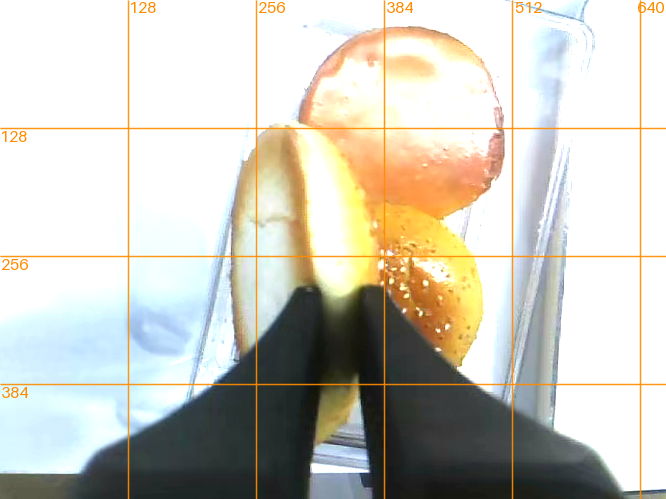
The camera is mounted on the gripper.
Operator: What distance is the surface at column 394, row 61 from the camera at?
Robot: about 22.9 cm
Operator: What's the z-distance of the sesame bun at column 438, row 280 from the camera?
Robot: about 20.9 cm
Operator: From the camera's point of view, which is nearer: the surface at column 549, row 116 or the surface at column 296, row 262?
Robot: the surface at column 296, row 262
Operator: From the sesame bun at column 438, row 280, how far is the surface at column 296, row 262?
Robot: about 10.7 cm
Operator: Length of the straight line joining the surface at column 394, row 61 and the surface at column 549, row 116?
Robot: about 9.1 cm
